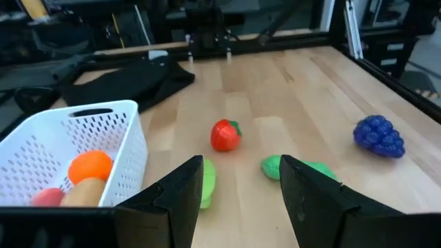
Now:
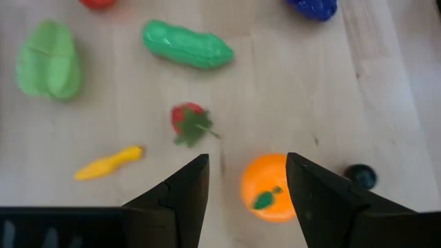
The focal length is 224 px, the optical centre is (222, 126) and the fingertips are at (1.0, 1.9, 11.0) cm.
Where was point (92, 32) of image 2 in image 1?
[219, 167]
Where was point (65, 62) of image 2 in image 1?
[214, 179]
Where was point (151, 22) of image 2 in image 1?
[272, 155]
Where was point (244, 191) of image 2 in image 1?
out of view
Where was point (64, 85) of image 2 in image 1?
[209, 196]
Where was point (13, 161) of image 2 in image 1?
out of view
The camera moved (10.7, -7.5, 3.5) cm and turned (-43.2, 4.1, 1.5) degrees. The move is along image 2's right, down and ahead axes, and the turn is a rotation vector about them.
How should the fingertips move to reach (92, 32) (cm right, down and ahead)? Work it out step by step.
In image 1: (219, 167)
Lens distortion: small
Without the rotation = (219, 167) rotated by (43.2, -4.1, -1.5) degrees = (199, -18)
Parallax in x = 199 - 92 = 107 px
Pixels from centre = 199 - 222 = -23 px
Depth = (focal length × move right - pixels from centre × move ahead) / parallax = (224 × 10.7 - (-23) × 3.5) / 107 = (2396.8 - (-80.5)) / 107 = 2477.3 / 107 = 23.2 cm
Right of the camera ≈ -13.6 cm
Down from the camera ≈ -9.8 cm
From the fingertips = (right, down, depth) - fingertips = (-13.6, -9.8, 23.2) - (1.0, 1.9, 11.0) = (-14.6, -11.7, 12.2) cm
Is that point where the fingertips would close? no
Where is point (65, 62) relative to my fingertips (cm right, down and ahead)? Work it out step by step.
In image 1: (214, 179)
Lens distortion: small
Without the rotation = (214, 179) rotated by (43.2, -4.1, -1.5) degrees = (194, -3)
Parallax in x = 194 - 65 = 129 px
Pixels from centre = 194 - 222 = -28 px
Depth = (focal length × move right - pixels from centre × move ahead) / parallax = (224 × 10.7 - (-28) × 3.5) / 129 = (2396.8 - (-98)) / 129 = 2494.8 / 129 = 19.3 cm
Right of the camera ≈ -13.7 cm
Down from the camera ≈ -5.6 cm
From the fingertips = (right, down, depth) - fingertips = (-13.7, -5.6, 19.3) - (1.0, 1.9, 11.0) = (-14.7, -7.5, 8.3) cm
Is that point where the fingertips would close? no
